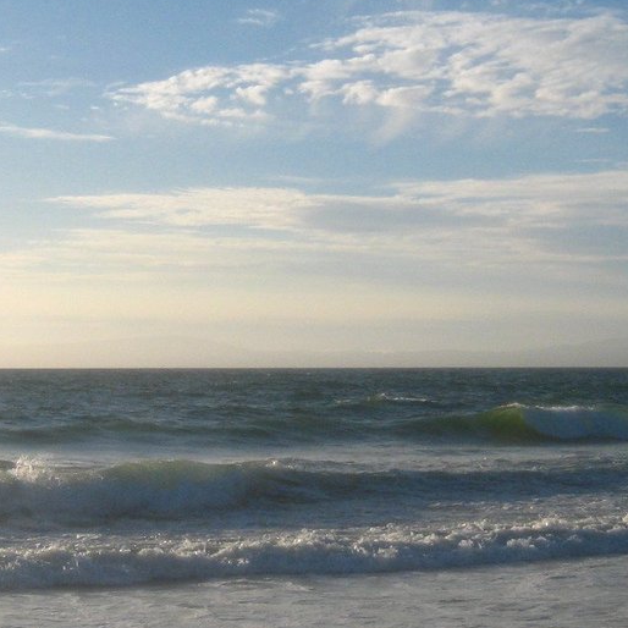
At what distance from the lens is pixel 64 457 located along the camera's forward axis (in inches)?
938

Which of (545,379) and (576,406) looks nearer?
(576,406)

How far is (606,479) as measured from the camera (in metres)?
21.2

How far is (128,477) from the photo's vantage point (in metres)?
18.1

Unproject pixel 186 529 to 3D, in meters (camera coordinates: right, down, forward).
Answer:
(-1.67, 2.83, 15.55)

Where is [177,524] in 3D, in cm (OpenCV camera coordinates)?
(-184, 286, 1609)

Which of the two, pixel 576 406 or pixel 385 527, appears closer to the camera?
pixel 385 527

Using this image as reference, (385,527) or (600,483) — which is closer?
(385,527)

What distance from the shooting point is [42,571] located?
11.8 meters

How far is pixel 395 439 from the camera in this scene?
2909 centimetres

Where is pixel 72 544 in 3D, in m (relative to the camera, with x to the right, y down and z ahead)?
(-2.75, 2.64, 13.46)

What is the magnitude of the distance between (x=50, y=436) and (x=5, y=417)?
6.49 m

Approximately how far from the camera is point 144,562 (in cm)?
1239

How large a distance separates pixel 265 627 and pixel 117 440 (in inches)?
708

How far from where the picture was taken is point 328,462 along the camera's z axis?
2293 centimetres

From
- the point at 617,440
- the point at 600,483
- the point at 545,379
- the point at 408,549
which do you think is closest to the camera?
the point at 408,549

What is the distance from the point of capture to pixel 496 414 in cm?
3166

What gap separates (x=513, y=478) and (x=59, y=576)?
10870 millimetres

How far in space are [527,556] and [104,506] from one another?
6.33m

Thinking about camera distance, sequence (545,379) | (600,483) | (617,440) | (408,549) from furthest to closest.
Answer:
(545,379)
(617,440)
(600,483)
(408,549)

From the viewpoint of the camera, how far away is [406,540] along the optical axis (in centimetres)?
1380

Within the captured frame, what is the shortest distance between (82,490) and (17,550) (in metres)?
4.49

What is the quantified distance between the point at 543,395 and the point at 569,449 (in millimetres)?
22095
